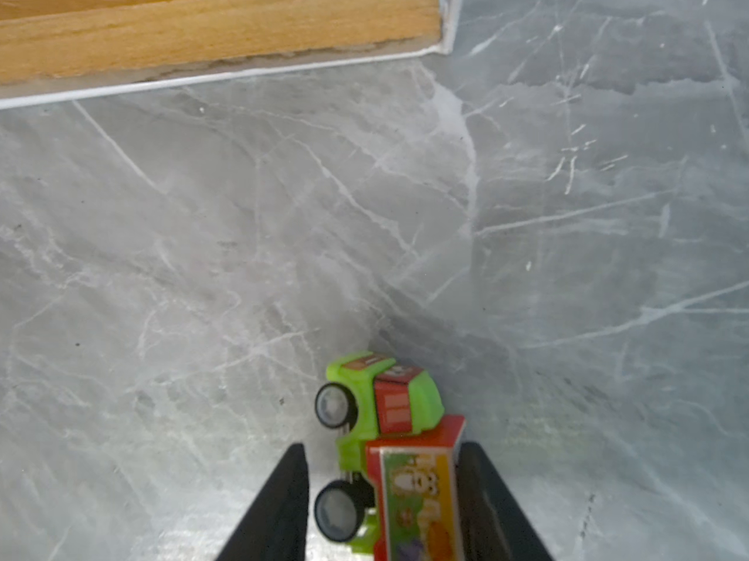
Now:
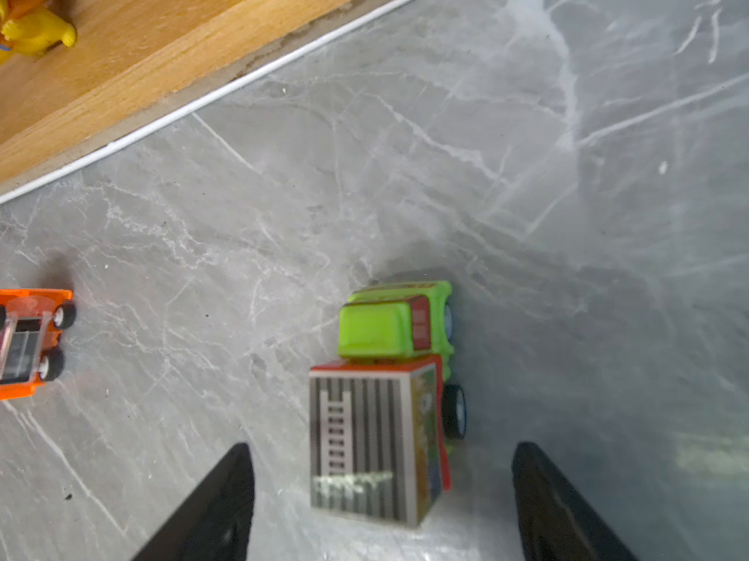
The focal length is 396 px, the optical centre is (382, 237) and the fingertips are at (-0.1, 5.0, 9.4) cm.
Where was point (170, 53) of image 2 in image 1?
[53, 27]
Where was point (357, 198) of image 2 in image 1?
[276, 243]
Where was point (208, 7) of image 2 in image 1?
out of view
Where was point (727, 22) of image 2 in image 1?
[579, 167]
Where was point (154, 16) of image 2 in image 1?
out of view
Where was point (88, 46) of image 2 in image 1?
out of view
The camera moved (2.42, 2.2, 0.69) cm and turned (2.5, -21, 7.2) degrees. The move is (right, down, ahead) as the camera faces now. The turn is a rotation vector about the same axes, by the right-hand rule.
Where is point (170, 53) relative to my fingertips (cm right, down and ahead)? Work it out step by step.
In image 1: (53, 27)
Lens distortion: small
With the camera's turn undone = (53, 27) rotated by (-2.5, 21, -7.2) degrees = (235, 112)
Shift in x = 235 - 170 = 65 px
Pixels from centre = 235 - 382 = -147 px
Depth = (focal length * move right - pixels from centre * move ahead) / shift = (396 * 2.42 - (-147) * 0.69) / 65 = (958.32 - (-101.43)) / 65 = 1059.75 / 65 = 16.3 cm
Right of the camera: about -8.7 cm
Down from the camera: about -7.1 cm
From the fingertips = (right, down, depth) - fingertips = (-8.7, -7.1, 16.3) - (-0.1, 5.0, 9.4) = (-8.6, -12.1, 6.9) cm
Between the fingers? no
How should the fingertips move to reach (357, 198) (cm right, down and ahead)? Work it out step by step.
In image 1: (276, 243)
Lens distortion: small
With the camera's turn undone = (276, 243) rotated by (-2.5, 21, -7.2) degrees = (426, 264)
Shift in x = 426 - 357 = 69 px
Pixels from centre = 426 - 382 = 44 px
Depth = (focal length * move right - pixels from centre * move ahead) / shift = (396 * 2.42 - 44 * 0.69) / 69 = (958.32 - 30.36) / 69 = 927.96 / 69 = 13.4 cm
Right of the camera = (x - centre x) * depth / focal length = (357 - 382) * 13.4 / 396 = -0.8 cm
Down from the camera = (y - centre y) * depth / focal length = (198 - 237) * 13.4 / 396 = -1.3 cm
From the fingertips = (right, down, depth) - fingertips = (-0.8, -1.3, 13.4) - (-0.1, 5.0, 9.4) = (-0.7, -6.3, 4.0) cm
Between the fingers? no
